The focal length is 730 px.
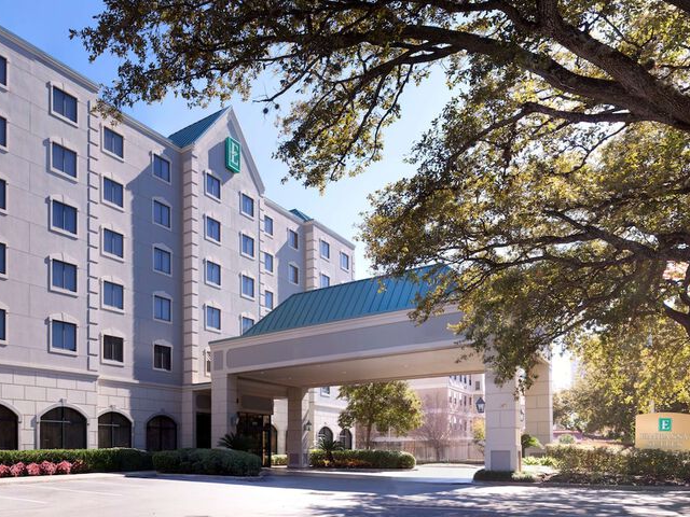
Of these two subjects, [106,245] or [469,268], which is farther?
[106,245]

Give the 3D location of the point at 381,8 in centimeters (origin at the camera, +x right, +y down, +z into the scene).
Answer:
(48, -336, 981)

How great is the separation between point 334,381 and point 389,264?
24.2 metres

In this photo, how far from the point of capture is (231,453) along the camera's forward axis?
1118 inches

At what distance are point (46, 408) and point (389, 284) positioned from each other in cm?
1481

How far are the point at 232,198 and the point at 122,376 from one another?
13289 millimetres

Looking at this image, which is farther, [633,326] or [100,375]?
[100,375]

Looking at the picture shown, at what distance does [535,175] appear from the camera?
1527cm

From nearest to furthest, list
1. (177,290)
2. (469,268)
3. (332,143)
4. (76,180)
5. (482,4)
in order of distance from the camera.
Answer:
(482,4) < (332,143) < (469,268) < (76,180) < (177,290)

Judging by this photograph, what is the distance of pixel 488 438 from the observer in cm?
2579

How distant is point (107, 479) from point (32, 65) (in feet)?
57.0

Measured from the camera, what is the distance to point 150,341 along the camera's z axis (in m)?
36.3

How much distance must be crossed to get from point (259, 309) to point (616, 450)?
2472 centimetres

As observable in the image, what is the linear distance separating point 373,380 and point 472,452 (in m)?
35.5

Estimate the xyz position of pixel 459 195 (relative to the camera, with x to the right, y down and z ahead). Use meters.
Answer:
(2.36, -1.30, 15.06)

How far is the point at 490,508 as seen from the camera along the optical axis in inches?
641

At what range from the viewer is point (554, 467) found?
29.3m

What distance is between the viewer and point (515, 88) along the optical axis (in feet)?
44.1

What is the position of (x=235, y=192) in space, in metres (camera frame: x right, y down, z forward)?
(-6.51, -3.94, 43.43)

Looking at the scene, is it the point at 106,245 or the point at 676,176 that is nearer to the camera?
the point at 676,176

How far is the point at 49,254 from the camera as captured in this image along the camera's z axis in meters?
30.6

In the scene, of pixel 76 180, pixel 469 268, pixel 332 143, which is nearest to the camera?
pixel 332 143

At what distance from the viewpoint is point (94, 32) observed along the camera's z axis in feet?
32.4
